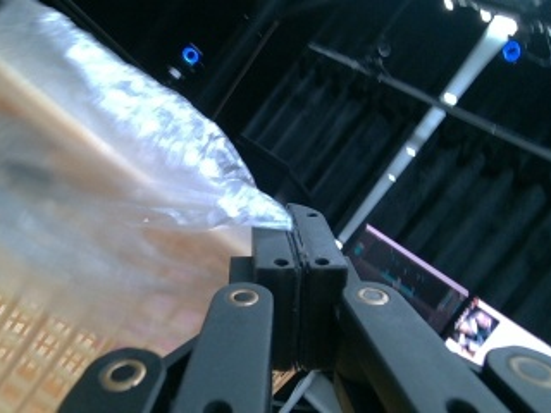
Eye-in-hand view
Question: Estimate the real-world distance between the spot at pixel <371, 210> and the bag seen at <147, 147>.
Options: 4.0 ft | 1.2 ft | 7.2 ft | 2.2 ft
Answer: 7.2 ft

Question: What distance separates the spot at pixel <539, 245> from the camera?
Options: 16.6 ft | 10.4 ft | 6.5 ft
Answer: 6.5 ft

Question: Next: the bag seen at <147, 147> or the spot at pixel <329, 334>, which is closer to the camera?
Options: the spot at pixel <329, 334> | the bag seen at <147, 147>
Answer: the spot at pixel <329, 334>

Question: Distance from the spot at pixel <312, 83> to the spot at pixel <539, 245>?
Options: 8.6 ft | 5.3 ft
Answer: 5.3 ft

